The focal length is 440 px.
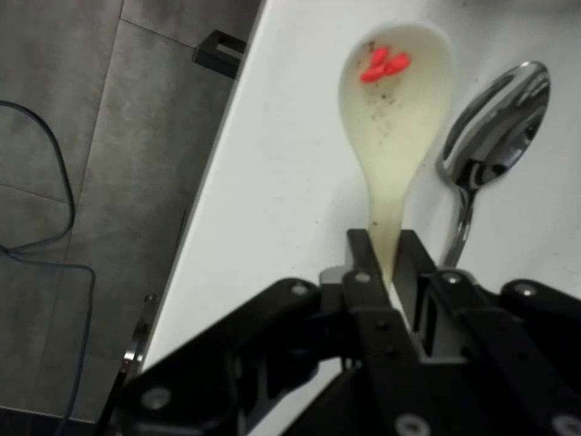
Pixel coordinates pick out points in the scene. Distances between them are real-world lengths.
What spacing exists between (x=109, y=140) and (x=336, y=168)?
0.95 meters

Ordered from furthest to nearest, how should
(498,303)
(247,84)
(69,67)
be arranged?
(69,67)
(247,84)
(498,303)

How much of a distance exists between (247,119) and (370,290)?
0.359ft

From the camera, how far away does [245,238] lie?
226mm

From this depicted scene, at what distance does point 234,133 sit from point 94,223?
1.04 m

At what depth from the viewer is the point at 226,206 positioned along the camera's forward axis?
21.7 cm

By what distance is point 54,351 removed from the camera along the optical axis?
1284 millimetres

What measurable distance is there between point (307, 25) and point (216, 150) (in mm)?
68

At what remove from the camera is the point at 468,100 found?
0.21 meters

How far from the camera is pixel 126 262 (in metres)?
1.18

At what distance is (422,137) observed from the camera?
140 mm

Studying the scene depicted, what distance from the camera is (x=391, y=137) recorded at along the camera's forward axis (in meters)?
0.14

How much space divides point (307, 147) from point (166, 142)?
0.92 metres

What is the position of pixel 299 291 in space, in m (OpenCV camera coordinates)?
(0.003, 0.020, 0.118)

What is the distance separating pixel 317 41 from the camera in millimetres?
189

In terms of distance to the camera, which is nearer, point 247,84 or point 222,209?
point 247,84

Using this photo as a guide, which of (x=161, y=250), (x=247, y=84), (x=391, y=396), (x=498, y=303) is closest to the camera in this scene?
(x=391, y=396)

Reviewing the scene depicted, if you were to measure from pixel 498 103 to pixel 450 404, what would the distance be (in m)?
0.14

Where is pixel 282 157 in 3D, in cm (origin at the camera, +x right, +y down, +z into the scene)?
(-0.4, -2.9, 20.9)

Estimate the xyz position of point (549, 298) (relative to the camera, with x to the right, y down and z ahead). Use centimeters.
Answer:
(6.8, 2.1, 11.5)

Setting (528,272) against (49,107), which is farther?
(49,107)

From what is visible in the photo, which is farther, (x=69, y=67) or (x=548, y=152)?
(x=69, y=67)

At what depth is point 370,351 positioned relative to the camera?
0.09 m
